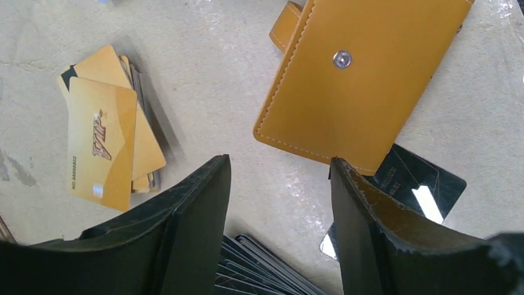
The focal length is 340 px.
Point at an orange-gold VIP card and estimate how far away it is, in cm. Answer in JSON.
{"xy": [102, 103], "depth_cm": 22.4}
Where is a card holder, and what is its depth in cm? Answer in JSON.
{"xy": [363, 42], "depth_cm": 16.3}
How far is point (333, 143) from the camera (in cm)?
17.5
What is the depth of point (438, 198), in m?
0.197
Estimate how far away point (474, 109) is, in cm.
18.5
